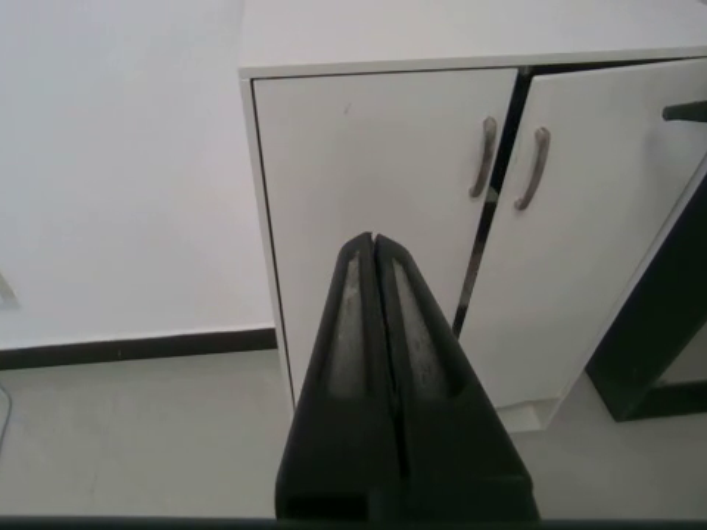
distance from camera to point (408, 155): 20.2 inches.
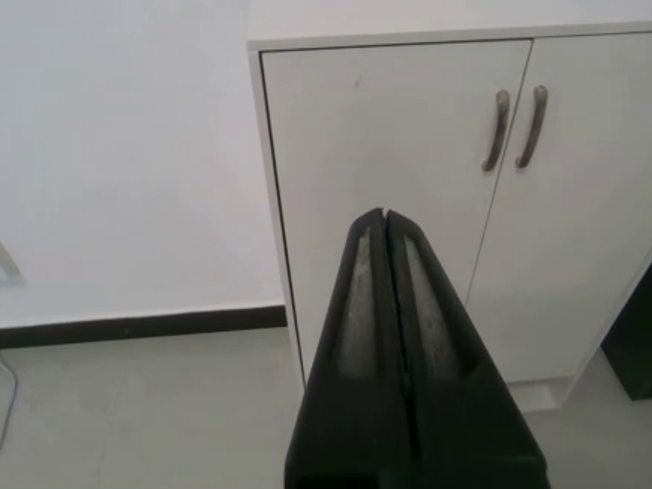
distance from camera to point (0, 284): 40.7 inches.
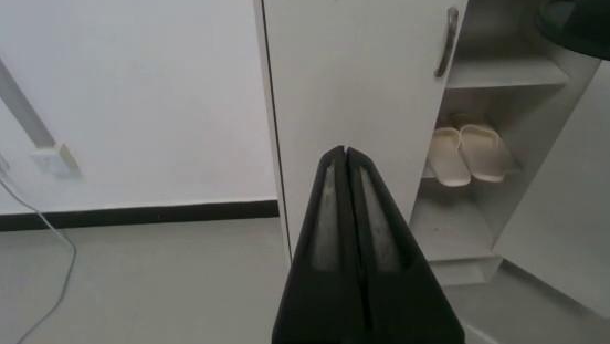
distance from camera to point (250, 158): 39.2 inches.
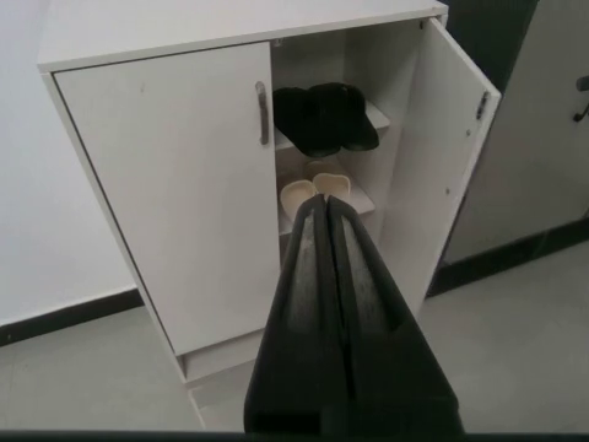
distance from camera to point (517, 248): 48.3 inches.
